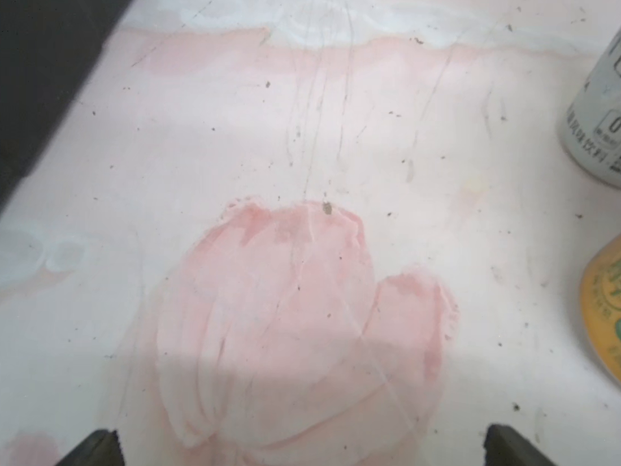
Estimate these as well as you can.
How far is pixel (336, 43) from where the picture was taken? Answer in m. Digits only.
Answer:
0.23
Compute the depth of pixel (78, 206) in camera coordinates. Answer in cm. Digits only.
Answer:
18
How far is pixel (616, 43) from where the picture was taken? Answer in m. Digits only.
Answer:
0.15
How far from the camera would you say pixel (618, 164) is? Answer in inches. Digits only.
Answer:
6
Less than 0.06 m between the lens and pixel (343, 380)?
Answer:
No
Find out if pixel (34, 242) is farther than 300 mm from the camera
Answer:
No
